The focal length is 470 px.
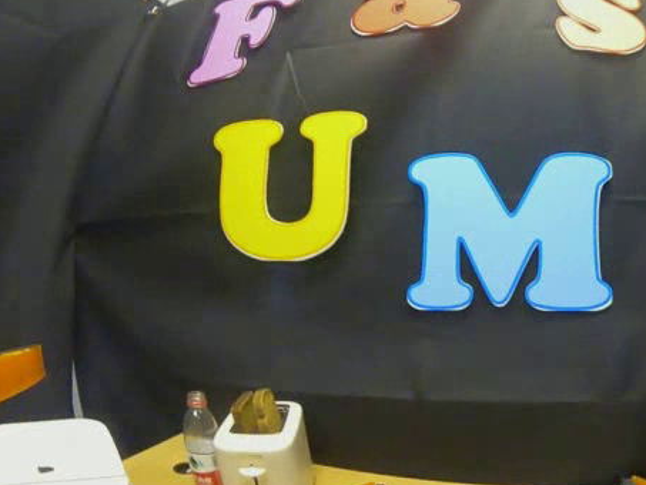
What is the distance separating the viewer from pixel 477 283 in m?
0.75

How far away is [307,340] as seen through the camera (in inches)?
33.78

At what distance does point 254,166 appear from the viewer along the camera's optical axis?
0.91 metres

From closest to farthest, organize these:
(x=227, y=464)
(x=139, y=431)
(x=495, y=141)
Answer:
(x=227, y=464) → (x=495, y=141) → (x=139, y=431)

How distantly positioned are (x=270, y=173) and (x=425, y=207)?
1.062ft

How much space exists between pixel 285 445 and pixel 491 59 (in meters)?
0.83

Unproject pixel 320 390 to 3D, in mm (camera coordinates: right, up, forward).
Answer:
(-18, -313, 840)

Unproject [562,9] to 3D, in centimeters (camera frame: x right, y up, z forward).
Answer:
(42.0, 56.5, 73.3)

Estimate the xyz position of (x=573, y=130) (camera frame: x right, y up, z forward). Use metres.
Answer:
(0.423, 0.241, 0.703)

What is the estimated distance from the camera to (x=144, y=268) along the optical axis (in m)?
1.01

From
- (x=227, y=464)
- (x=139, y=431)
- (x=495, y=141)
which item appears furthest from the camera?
(x=139, y=431)

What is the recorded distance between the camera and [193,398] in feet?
2.20

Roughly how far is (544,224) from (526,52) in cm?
39.4

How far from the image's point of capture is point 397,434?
2.523 ft

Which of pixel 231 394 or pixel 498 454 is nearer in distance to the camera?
pixel 498 454

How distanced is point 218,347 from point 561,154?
0.79m

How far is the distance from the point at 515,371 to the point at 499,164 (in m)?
0.41

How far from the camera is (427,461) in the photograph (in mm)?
739

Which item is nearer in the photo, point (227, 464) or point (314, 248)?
point (227, 464)

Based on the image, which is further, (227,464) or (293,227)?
(293,227)

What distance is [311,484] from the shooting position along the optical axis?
69.3 cm

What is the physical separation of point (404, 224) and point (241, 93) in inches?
20.13

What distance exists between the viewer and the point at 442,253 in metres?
0.78
